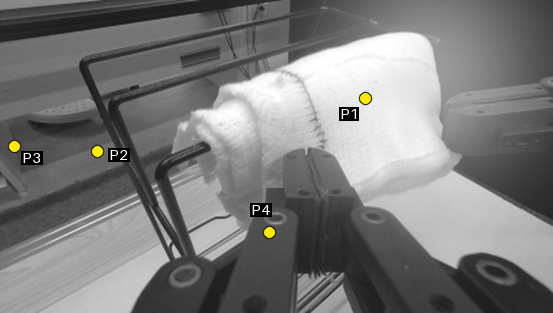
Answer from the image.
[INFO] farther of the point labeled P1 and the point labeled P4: point labeled P1
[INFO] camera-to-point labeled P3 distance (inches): 54.5
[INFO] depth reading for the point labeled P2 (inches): 54.8
